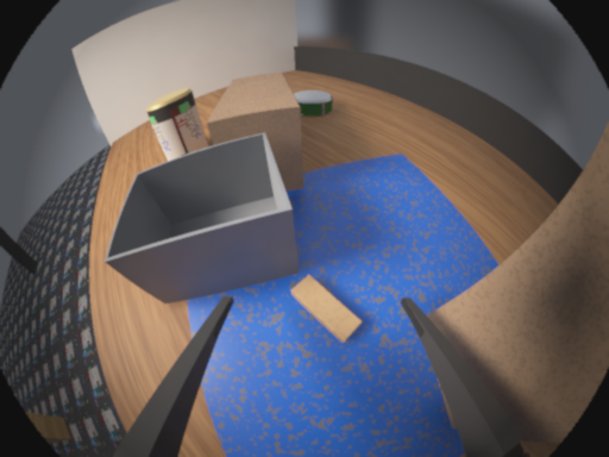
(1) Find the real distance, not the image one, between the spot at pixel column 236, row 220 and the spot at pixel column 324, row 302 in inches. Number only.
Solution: 3
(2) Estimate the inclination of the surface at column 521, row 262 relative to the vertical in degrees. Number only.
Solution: 0
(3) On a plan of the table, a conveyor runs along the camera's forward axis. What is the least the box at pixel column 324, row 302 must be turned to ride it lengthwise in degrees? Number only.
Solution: 41
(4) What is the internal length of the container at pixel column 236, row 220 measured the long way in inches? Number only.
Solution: 5
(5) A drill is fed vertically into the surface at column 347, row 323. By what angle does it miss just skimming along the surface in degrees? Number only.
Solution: 90
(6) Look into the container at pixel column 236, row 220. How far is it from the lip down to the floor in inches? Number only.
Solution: 3
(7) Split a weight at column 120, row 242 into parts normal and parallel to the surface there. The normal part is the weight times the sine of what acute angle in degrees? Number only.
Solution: 0
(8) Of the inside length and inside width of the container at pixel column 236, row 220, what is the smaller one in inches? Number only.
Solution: 4
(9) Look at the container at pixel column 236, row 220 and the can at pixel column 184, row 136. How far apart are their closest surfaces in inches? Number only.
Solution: 5
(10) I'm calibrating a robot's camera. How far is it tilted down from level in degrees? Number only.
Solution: 53
